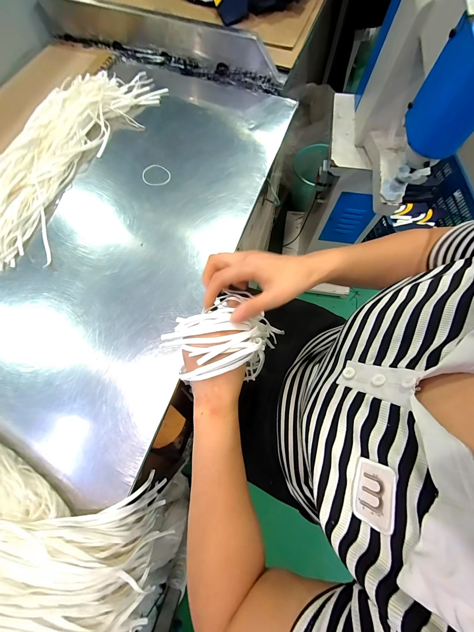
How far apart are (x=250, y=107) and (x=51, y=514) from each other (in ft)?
2.805

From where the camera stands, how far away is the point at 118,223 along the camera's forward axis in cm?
48.3

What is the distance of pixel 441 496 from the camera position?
0.475 ft

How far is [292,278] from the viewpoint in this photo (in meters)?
0.275

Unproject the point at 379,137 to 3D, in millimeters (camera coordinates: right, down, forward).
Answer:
(365, -458, 635)

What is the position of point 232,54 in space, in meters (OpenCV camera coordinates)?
(-0.009, -0.585, 0.555)

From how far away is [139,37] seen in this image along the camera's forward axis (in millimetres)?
608

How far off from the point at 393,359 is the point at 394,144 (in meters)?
0.681

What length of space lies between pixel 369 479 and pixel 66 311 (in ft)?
1.602

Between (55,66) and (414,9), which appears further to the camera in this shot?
(55,66)

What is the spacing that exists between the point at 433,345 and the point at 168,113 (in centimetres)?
69.2

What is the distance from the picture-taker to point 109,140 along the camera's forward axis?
555 millimetres

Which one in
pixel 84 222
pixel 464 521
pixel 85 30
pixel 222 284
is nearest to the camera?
pixel 464 521

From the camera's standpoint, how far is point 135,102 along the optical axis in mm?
576

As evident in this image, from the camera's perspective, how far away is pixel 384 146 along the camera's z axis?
63.0cm

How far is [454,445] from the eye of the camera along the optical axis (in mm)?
156

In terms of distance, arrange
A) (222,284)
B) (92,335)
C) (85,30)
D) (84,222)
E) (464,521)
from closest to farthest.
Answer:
(464,521) < (222,284) < (92,335) < (84,222) < (85,30)

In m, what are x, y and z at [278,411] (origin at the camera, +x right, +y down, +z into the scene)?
(0.073, 0.167, 0.432)

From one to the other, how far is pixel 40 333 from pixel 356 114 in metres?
0.955

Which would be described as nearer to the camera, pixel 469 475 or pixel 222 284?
pixel 469 475

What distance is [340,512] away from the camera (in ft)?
0.623

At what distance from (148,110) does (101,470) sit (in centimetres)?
73.6

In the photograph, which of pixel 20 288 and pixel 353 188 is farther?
pixel 353 188
